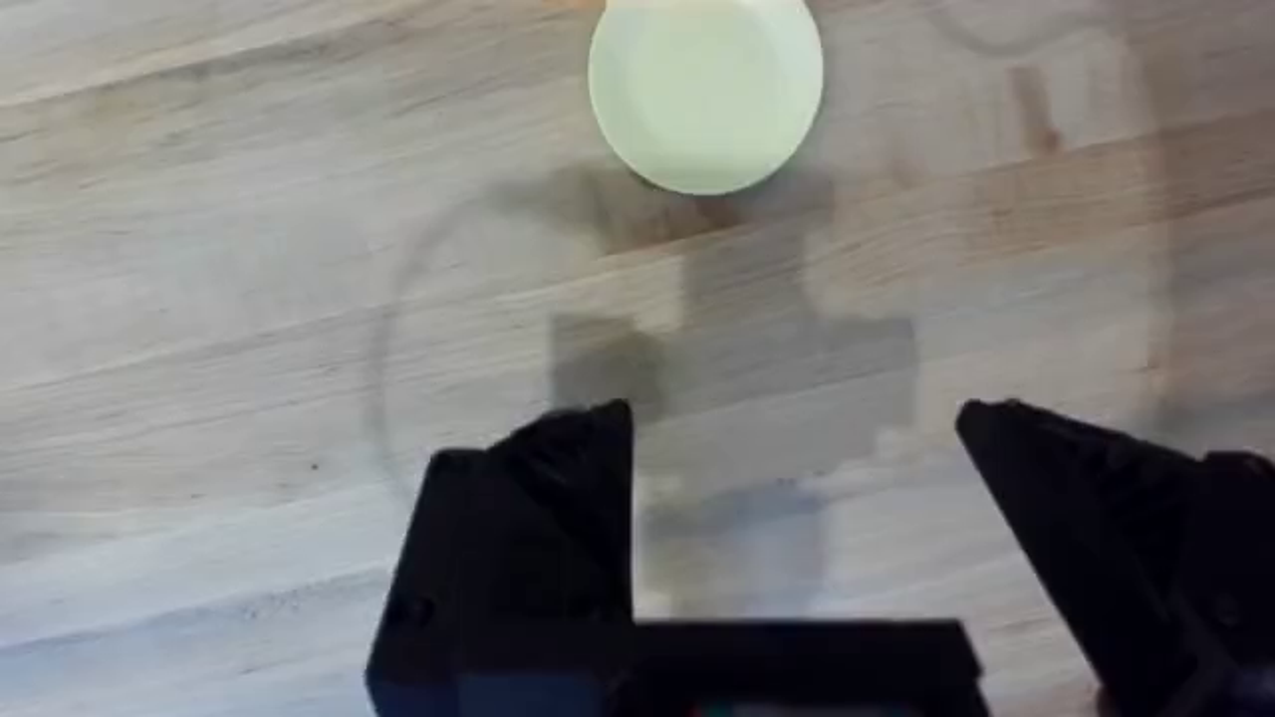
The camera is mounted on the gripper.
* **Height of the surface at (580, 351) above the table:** 0 centimetres
